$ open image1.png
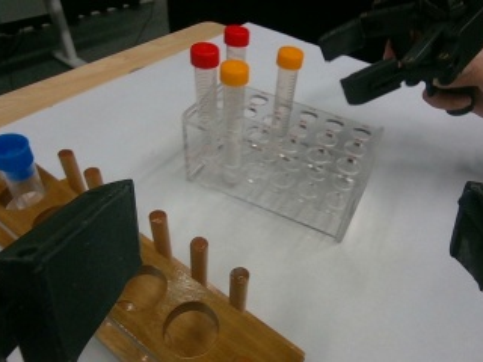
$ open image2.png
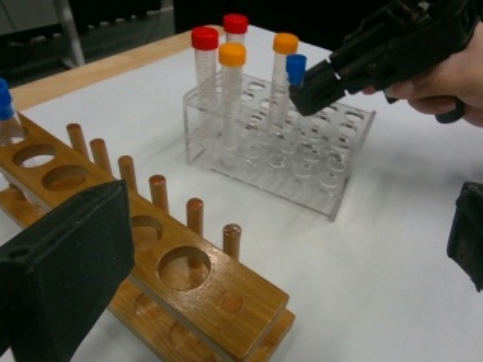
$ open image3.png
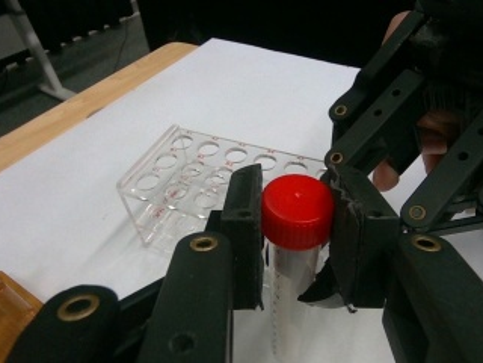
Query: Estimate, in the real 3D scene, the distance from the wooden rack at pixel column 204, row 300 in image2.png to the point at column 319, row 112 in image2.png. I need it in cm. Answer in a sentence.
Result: The estimated distance from the point at column 319, row 112 in image2.png to the wooden rack at pixel column 204, row 300 in image2.png is 20.5 centimeters.
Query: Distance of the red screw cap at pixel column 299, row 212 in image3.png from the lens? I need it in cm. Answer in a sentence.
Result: By my estimate, the red screw cap at pixel column 299, row 212 in image3.png is 8.0 centimeters from the camera.
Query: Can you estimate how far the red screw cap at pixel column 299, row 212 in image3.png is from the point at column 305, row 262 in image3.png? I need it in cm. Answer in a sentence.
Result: A straight line from the point at column 305, row 262 in image3.png to the red screw cap at pixel column 299, row 212 in image3.png would be 1.8 centimeters long.
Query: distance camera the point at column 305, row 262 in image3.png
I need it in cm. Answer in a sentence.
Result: Seen from the camera, the point at column 305, row 262 in image3.png lies at a depth of 9.0 centimeters.
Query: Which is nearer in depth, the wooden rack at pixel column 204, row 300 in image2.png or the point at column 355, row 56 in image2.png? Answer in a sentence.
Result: Comparing the wooden rack at pixel column 204, row 300 in image2.png and the point at column 355, row 56 in image2.png, the smaller distance from the camera belongs to the wooden rack at pixel column 204, row 300 in image2.png.
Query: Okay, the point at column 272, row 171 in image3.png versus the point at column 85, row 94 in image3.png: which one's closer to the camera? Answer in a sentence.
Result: Out of the point at column 272, row 171 in image3.png and the point at column 85, row 94 in image3.png, closest to the camera is the point at column 272, row 171 in image3.png.
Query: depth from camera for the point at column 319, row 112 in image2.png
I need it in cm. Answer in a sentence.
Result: Seen from the camera, the point at column 319, row 112 in image2.png lies at a depth of 28.6 centimeters.
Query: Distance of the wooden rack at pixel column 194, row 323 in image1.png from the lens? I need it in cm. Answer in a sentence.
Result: In camera coordinates, the wooden rack at pixel column 194, row 323 in image1.png has a depth of 20.7 centimeters.
